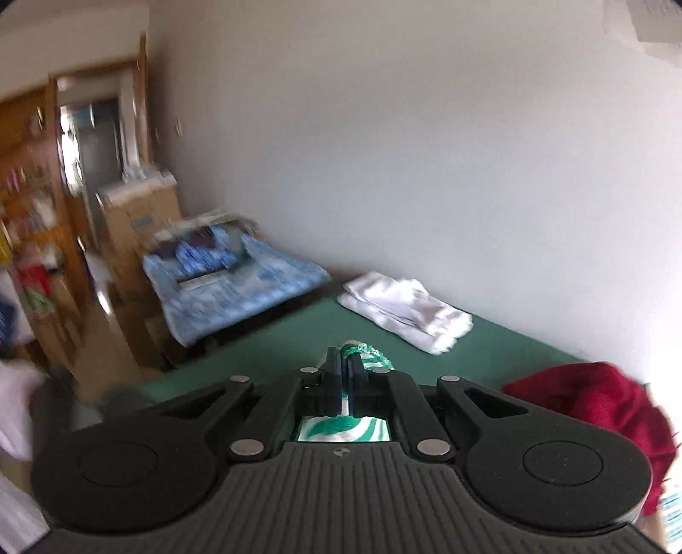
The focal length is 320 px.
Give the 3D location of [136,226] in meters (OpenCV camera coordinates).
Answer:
(-0.918, -0.226, 1.160)

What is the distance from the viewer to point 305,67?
0.758 m

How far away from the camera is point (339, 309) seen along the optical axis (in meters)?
0.694

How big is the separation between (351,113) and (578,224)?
0.578 m

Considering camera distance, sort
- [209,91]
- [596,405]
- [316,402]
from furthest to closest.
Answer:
[209,91] → [596,405] → [316,402]

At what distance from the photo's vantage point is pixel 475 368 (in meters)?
0.520

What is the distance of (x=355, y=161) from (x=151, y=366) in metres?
1.294

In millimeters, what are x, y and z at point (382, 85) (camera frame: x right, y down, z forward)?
(84, -443, 627)

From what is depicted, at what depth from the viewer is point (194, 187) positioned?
60.29 inches

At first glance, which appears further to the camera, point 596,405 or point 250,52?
point 250,52

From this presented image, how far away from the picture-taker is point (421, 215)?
2.251 ft

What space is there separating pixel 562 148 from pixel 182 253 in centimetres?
105.6

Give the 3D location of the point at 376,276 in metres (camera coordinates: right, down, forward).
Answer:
(0.072, -0.003, 0.729)

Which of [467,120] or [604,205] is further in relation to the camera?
[467,120]

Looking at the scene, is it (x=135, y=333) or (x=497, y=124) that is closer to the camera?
(x=497, y=124)

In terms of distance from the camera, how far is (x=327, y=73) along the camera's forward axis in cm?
71.5

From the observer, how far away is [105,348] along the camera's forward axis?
1476 mm

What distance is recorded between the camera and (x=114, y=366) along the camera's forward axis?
4.457 ft

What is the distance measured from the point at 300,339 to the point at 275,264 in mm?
369

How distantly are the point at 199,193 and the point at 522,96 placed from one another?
1.527 metres

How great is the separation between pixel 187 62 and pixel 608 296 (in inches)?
76.70

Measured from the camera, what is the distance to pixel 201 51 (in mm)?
1113

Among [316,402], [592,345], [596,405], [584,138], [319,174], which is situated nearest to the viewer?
[316,402]
